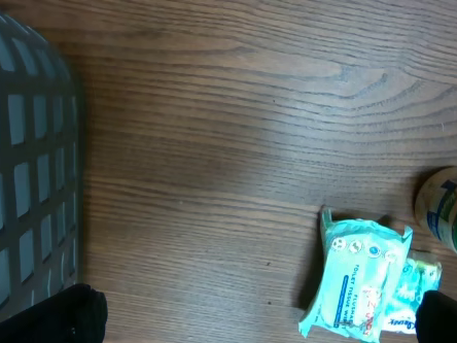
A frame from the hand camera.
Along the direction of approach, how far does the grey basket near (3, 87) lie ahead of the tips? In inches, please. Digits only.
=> 3.0
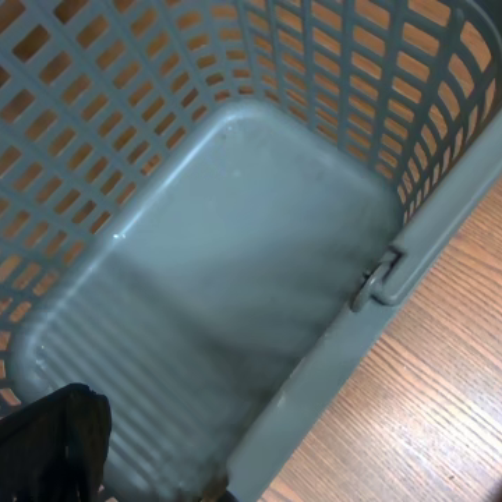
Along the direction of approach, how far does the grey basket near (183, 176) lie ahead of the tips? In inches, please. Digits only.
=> 14.4
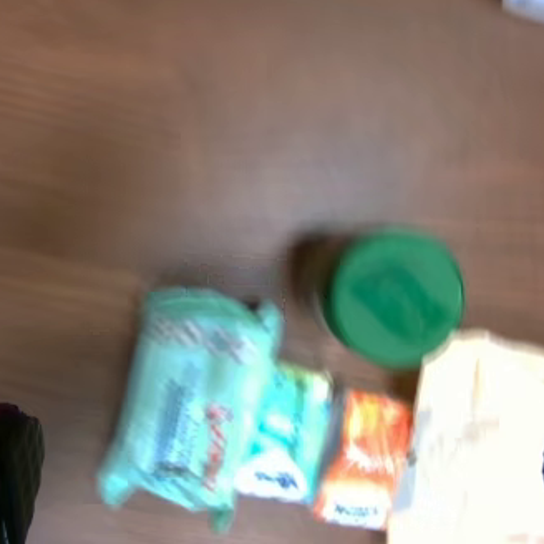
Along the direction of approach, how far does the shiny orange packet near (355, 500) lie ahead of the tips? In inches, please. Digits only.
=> 5.7
